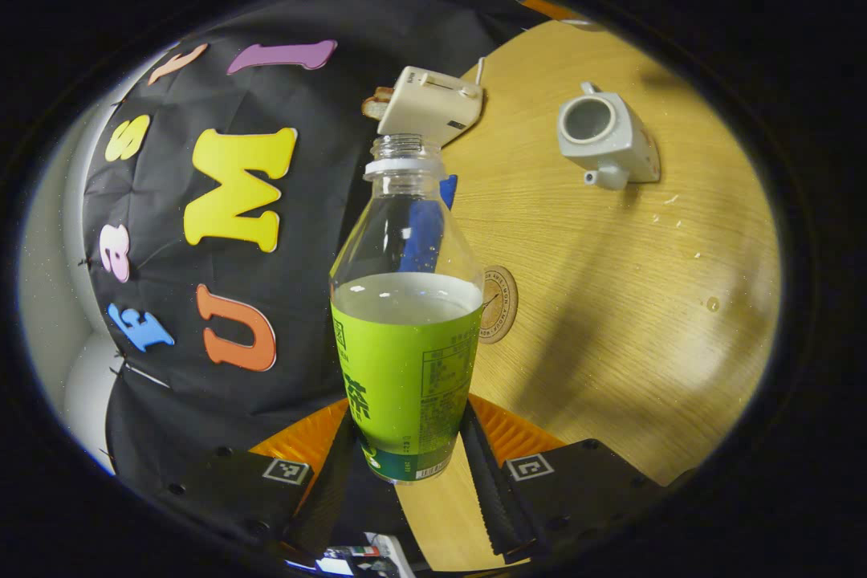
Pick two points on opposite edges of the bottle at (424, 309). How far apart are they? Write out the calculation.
Real span ~ 5.3 cm
Edge pixels: (331, 309), (481, 309)
Apparent span = 481 - 331 = 150 px
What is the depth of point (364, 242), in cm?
8.5
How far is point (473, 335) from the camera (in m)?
0.091
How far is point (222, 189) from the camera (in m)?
0.450
